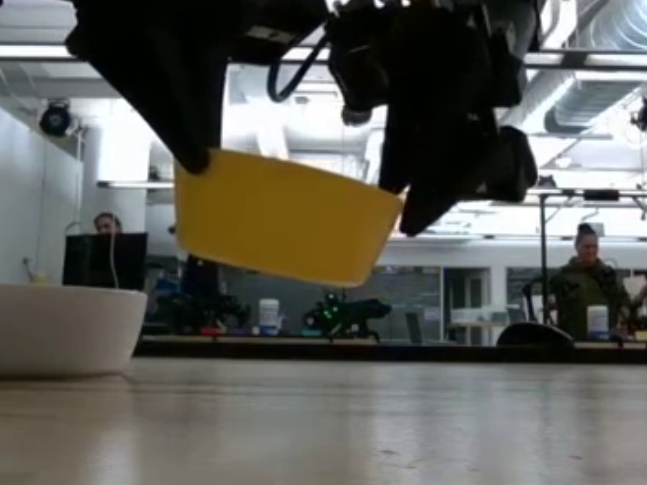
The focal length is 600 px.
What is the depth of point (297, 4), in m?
0.296
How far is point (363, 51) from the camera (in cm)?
34.2
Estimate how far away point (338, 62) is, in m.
0.350
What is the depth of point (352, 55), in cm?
34.5
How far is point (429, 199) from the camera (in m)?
0.308
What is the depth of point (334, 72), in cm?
35.3
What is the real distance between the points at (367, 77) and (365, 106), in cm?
2.3
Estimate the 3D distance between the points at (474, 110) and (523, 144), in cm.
4.0
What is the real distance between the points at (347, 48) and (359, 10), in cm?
2.2
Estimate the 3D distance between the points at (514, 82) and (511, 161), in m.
0.041
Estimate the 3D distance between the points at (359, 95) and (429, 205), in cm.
10.4
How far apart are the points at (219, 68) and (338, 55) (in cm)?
10.0
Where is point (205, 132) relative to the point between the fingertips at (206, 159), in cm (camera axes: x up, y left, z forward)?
1.1, 0.0, -0.5
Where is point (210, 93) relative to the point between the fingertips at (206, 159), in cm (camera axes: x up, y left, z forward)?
2.9, -0.2, 0.0
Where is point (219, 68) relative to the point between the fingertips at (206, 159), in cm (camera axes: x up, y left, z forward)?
4.2, -0.5, 0.5
